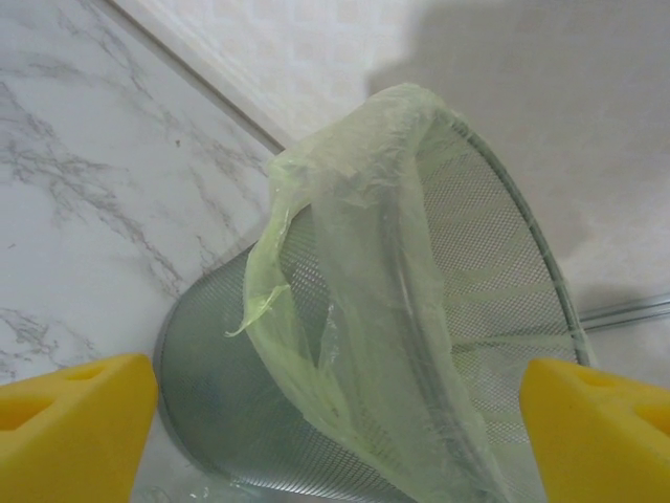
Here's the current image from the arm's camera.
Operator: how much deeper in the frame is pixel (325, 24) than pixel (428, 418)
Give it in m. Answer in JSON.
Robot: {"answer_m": 0.300}
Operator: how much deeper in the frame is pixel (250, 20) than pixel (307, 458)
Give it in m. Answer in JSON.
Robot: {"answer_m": 0.223}
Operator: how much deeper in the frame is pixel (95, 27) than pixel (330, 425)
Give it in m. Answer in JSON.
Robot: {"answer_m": 0.234}
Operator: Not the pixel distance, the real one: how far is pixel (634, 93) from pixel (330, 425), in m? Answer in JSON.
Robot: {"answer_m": 0.509}
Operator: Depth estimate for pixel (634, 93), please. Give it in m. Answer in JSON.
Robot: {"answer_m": 0.463}
